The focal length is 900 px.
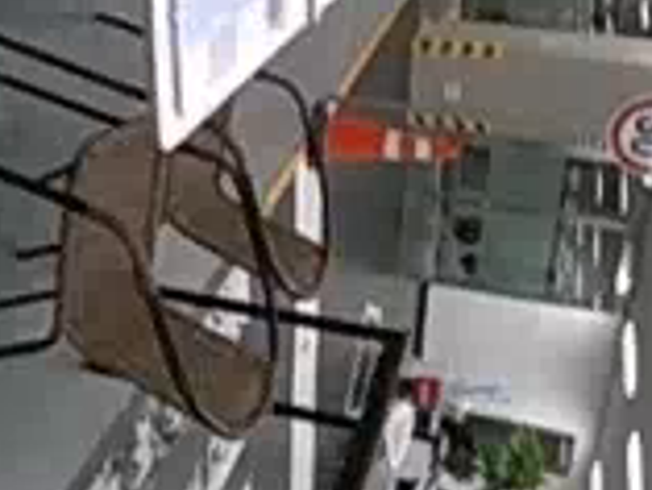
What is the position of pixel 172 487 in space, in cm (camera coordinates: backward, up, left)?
(-368.3, -98.5, 63.5)

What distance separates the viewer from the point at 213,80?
52.58 inches

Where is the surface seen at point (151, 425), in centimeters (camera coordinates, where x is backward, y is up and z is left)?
(-333.2, -66.7, 65.4)

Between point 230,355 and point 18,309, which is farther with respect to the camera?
point 18,309

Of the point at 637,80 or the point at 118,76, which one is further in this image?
the point at 637,80

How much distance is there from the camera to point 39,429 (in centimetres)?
247.2

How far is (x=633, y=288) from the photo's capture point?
1077.4cm

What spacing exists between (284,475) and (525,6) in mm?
6616

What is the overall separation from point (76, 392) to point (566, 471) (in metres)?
8.807

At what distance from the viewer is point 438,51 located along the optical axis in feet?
27.488

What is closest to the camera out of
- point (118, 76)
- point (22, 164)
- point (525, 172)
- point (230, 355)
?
point (230, 355)

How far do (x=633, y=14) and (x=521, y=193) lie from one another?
232.4 cm

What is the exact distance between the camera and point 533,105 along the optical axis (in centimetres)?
841.1

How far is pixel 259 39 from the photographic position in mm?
1522

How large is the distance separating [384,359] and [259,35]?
1.019m

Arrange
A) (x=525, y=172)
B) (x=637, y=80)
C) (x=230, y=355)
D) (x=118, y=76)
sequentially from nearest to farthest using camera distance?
(x=230, y=355)
(x=118, y=76)
(x=637, y=80)
(x=525, y=172)

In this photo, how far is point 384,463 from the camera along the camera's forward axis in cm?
211.7

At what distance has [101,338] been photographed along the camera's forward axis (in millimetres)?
1712

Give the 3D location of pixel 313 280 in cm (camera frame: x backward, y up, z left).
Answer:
(-216.9, -8.1, 3.7)

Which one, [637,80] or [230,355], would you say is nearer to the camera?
[230,355]

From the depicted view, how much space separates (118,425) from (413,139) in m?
2.641

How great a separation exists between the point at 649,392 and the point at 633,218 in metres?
2.342

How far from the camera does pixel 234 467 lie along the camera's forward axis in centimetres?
456.1
